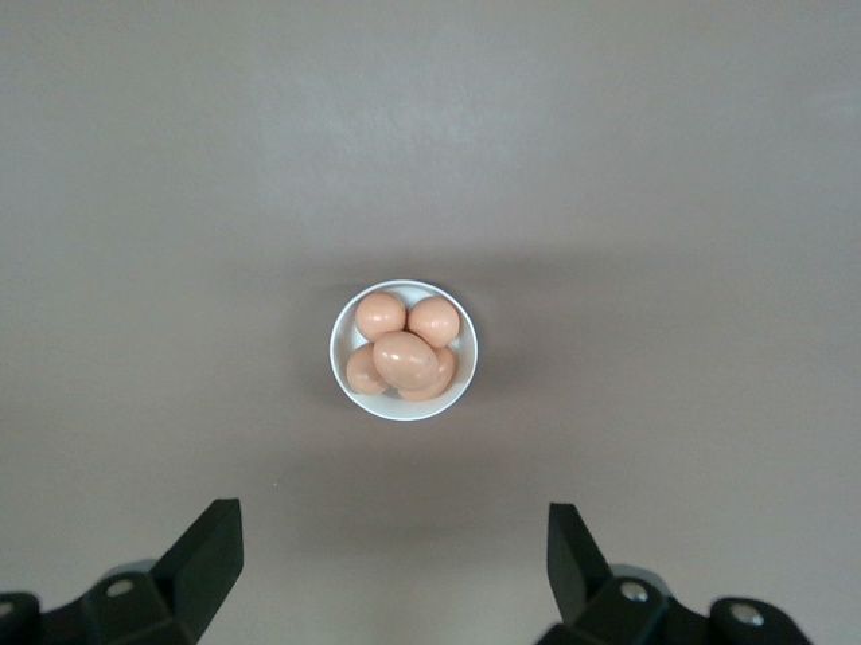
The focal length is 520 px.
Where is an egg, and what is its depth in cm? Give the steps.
Pixel: (405, 359)
Opposite edges: (381, 337), (429, 385)
Size in pixels = √((429 − 381)² + (385 − 337)²) = 68 px
Real size ≈ 5.3 cm
Depth = focal length × real size / size in pixels = 520 × 5.3 / 68 = 40.5 cm
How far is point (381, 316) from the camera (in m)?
0.41
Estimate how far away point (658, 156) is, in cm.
43.0
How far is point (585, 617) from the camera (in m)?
0.10
